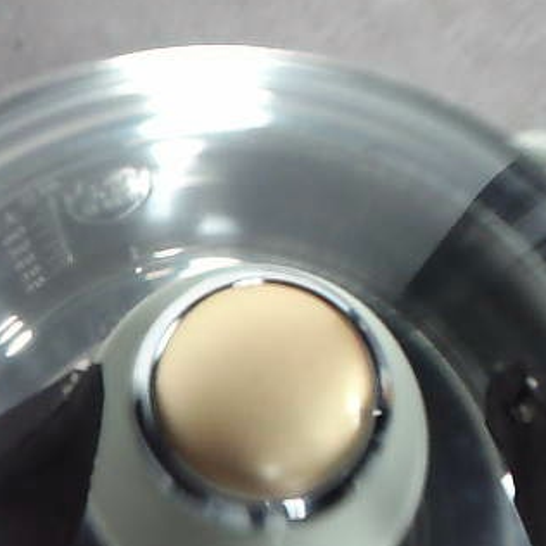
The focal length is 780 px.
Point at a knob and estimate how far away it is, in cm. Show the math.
Location: (265, 408)
Edge pixels: (164, 347), (368, 440)
Size in the image = √((368 - 164)² + (440 - 347)²) = 224 px
Actual size ≈ 4.0 cm
Distance = focal length · actual size / size in the image = 780 · 4.0 / 224 = 13.9 cm
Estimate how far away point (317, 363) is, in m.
0.14
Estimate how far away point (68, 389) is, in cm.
11.8
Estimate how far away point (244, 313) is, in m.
0.15
